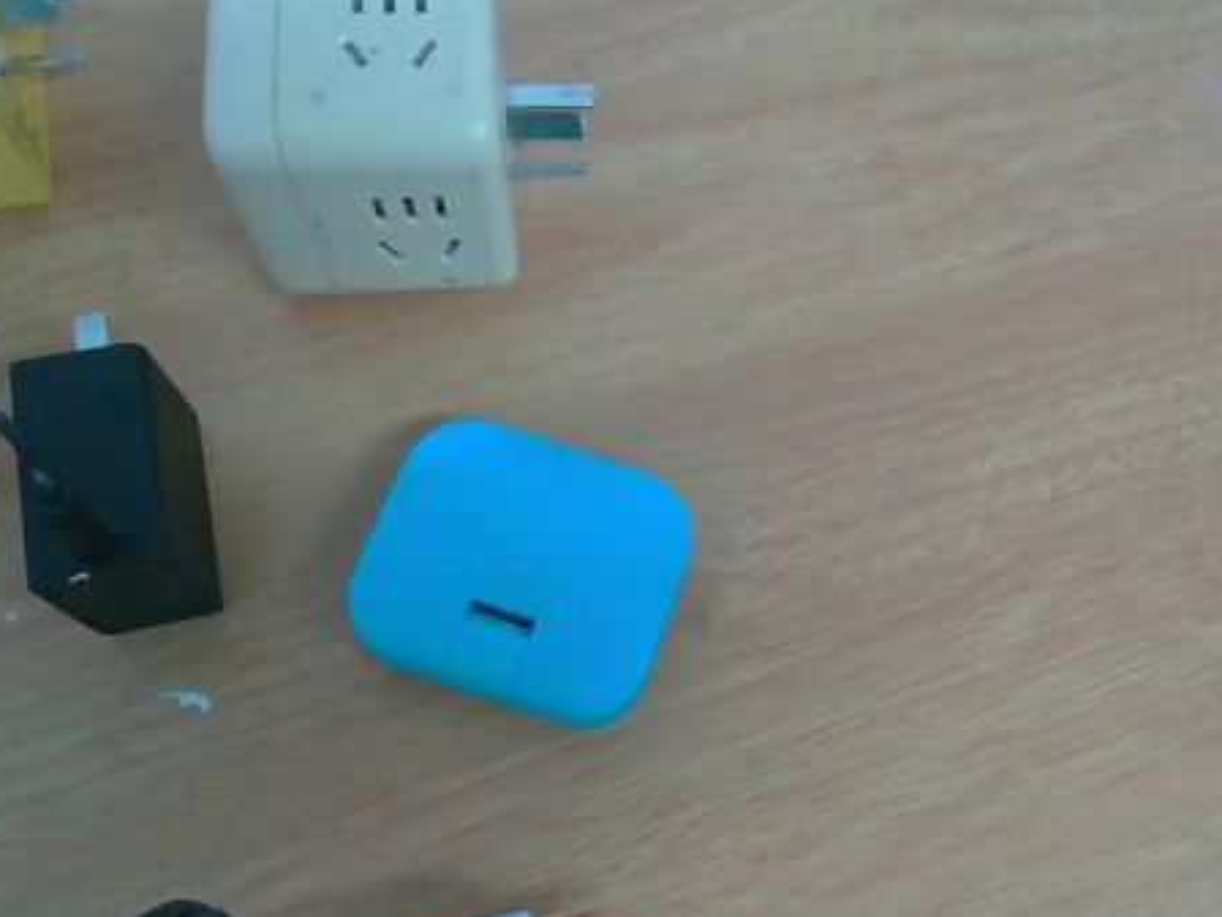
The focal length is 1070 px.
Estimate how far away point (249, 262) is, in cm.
25.9
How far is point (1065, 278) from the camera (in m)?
0.283
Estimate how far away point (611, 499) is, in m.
0.231
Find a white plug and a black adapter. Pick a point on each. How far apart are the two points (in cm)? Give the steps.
White plug: at (360, 115), depth ≈ 20.8 cm
Black adapter: at (121, 515), depth ≈ 20.0 cm
Difference across the image ≈ 9.0 cm
Depth difference = 20.8 − 20.0 = 0.8 cm
Distance = √(difference across the image² + depth difference²) = √(9.0² + 0.8²) = 9.0 cm
